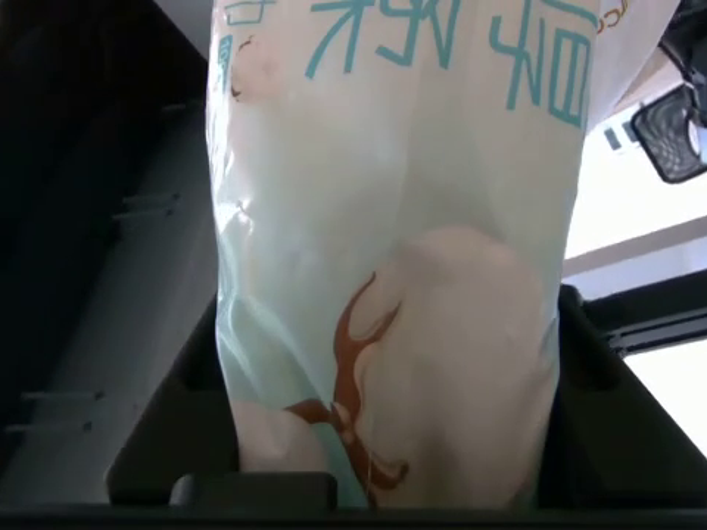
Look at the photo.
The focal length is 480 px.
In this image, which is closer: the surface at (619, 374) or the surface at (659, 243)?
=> the surface at (619, 374)
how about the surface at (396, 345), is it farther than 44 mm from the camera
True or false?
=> true
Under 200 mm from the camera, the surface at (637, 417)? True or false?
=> true
